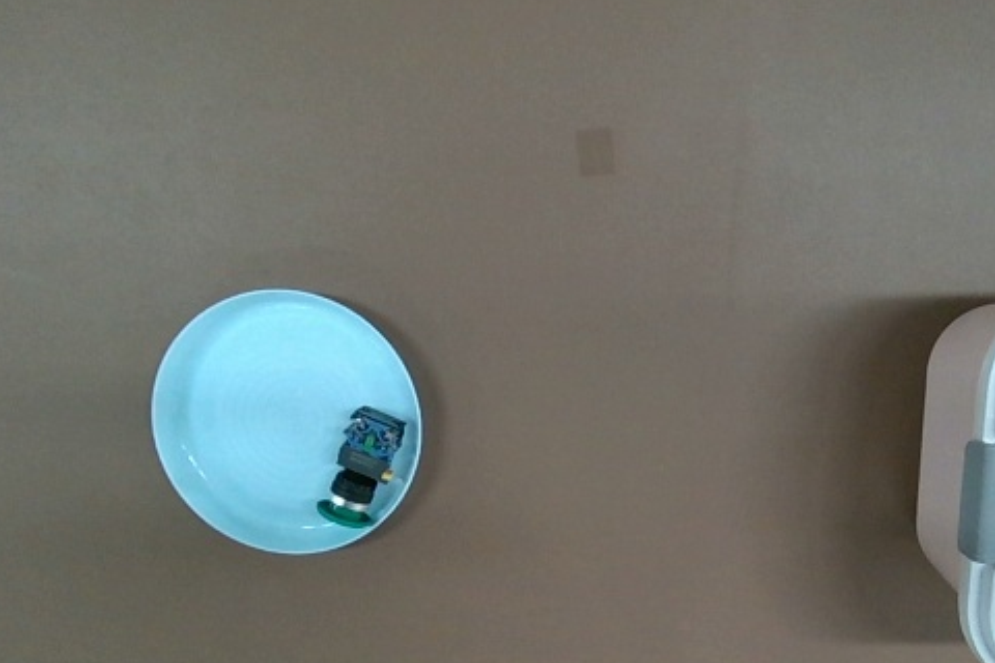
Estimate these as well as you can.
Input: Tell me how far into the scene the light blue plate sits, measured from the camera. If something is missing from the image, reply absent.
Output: approx. 561 mm
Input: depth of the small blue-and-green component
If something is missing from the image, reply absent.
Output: approx. 541 mm
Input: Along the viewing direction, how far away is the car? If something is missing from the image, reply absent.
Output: absent
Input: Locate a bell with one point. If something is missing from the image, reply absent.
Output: absent
